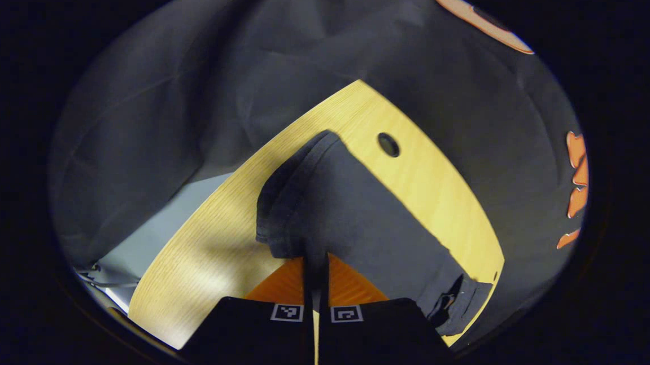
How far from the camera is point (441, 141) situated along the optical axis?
0.377 meters

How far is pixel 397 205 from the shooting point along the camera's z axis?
23.8 centimetres

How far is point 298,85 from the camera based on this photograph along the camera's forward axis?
415mm

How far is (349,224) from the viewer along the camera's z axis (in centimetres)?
19.7

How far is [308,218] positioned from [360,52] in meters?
0.396

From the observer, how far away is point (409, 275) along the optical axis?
0.205 meters

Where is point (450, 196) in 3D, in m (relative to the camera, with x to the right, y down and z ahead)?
(0.273, 0.034, 0.324)

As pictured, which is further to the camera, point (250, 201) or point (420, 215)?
point (420, 215)

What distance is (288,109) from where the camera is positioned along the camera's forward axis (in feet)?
1.610

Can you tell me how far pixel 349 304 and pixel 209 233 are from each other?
0.141 m

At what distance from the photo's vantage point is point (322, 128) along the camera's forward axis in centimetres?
23.9

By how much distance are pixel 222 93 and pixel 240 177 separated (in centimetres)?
38.9

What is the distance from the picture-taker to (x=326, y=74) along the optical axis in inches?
14.70

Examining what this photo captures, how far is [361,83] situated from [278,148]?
0.277 metres

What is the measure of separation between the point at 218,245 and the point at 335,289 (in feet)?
0.384

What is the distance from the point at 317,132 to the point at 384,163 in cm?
11.2

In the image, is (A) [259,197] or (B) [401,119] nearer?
(A) [259,197]

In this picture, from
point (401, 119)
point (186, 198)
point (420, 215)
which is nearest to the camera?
point (420, 215)

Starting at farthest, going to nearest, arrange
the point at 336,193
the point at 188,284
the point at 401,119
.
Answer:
the point at 401,119 > the point at 336,193 > the point at 188,284

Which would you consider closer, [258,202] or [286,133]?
[258,202]

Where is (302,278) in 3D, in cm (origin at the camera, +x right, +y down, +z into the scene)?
(-1.4, 7.0, 10.1)

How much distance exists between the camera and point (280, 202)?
6.77 inches

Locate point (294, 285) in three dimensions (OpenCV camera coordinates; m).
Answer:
(-0.018, 0.070, 0.091)
